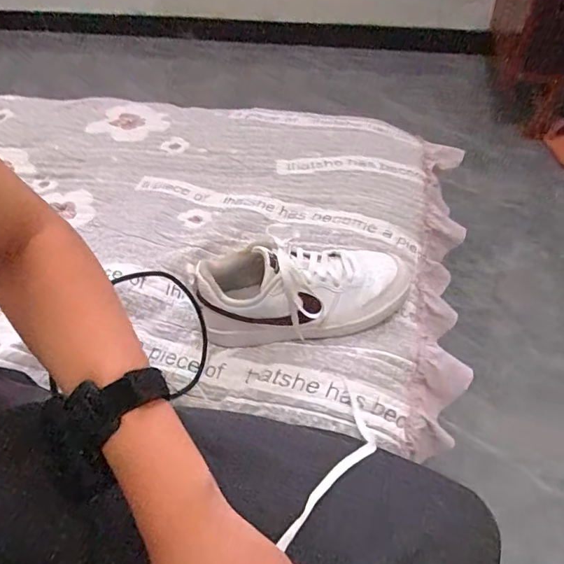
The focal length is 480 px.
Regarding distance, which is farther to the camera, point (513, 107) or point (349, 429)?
point (513, 107)

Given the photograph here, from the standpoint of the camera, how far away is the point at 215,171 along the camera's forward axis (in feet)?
2.442

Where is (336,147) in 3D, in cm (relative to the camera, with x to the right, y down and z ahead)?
(8.7, -21.4, 75.7)

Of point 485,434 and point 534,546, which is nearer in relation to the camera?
point 534,546

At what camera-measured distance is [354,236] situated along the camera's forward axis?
0.646 metres

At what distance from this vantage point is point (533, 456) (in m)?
0.910

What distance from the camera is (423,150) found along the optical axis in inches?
32.03

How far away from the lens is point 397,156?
0.764m

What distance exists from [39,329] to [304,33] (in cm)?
184.0

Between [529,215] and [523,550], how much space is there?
2.866 ft

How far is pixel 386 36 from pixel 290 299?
1.604 meters

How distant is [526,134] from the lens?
174.9 centimetres

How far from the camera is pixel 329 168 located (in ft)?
2.395

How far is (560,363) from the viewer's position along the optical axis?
1030 millimetres

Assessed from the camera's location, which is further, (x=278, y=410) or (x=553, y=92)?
(x=553, y=92)

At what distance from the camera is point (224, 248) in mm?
636

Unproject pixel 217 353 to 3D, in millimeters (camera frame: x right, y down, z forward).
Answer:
(-71, 78, 540)

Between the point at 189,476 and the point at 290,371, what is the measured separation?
238 millimetres

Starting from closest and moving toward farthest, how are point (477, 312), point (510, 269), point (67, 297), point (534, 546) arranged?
point (67, 297) → point (534, 546) → point (477, 312) → point (510, 269)

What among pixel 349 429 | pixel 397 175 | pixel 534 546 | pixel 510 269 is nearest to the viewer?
pixel 349 429

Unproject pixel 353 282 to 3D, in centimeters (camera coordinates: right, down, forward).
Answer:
(8.0, 0.0, 54.3)

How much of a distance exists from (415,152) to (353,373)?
1.432 ft

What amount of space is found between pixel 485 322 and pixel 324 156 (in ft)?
1.979
